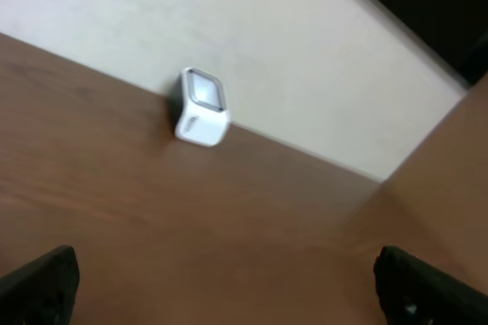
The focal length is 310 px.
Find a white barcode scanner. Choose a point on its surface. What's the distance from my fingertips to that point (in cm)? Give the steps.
Where the fingertips would meet: pixel (220, 264), depth ≈ 9.5 cm
White barcode scanner: pixel (199, 107), depth ≈ 51.0 cm
Ahead = object depth − fingertip depth = 51.0 − 9.5 = 41.5 cm
Right of the fingertips ≈ -4.0 cm
Down from the fingertips ≈ -11.4 cm
Total distance = √(ahead² + right² + down²) = √(41.5² + (-4.0)² + (-11.4)²) = 43.2 cm
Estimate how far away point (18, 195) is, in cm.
28.2
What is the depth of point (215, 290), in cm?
32.0
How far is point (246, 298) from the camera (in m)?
0.335
